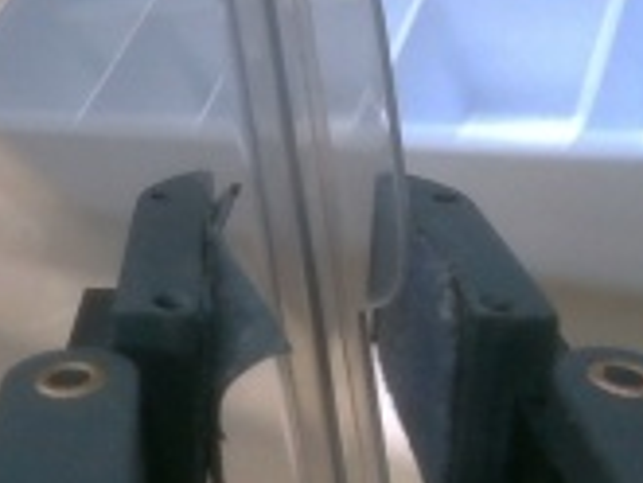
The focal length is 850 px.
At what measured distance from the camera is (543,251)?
0.818 ft

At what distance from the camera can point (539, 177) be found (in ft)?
0.695

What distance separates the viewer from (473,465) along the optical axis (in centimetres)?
7.9

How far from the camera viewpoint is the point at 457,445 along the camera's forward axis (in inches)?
3.10
